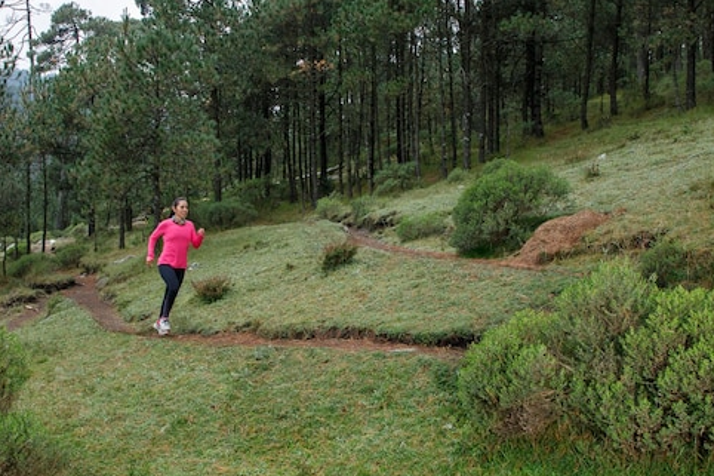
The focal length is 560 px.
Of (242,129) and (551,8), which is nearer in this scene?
(551,8)

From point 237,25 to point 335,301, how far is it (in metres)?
24.3

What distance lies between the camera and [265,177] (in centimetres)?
3919

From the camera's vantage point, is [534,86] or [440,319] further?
[534,86]

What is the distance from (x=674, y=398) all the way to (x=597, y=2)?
118 ft

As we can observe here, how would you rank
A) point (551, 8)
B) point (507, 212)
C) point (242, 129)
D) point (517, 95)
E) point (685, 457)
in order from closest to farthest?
point (685, 457), point (507, 212), point (551, 8), point (242, 129), point (517, 95)

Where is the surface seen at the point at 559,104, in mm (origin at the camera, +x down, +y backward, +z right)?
(-9301, -39352, 14126)

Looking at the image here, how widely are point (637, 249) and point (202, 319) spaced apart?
7.21 metres

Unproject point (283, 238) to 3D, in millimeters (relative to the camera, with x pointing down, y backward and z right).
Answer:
(8, -18366, -2416)

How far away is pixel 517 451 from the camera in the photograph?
408cm

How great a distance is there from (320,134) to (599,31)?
1877 cm

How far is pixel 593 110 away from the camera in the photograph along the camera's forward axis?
34759 millimetres

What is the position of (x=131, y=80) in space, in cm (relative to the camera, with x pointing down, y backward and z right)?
(-549, -1964, -791)

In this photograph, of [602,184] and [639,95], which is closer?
[602,184]

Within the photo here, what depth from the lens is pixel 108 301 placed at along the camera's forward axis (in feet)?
52.7

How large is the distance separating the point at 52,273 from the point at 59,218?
23.5m

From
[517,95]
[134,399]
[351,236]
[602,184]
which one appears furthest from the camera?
[517,95]

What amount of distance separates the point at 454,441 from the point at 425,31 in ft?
102

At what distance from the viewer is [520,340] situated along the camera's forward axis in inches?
180

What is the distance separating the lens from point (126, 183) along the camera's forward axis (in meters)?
20.0

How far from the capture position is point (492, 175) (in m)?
11.5

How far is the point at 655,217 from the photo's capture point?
8.86 metres

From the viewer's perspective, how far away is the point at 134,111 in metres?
19.2
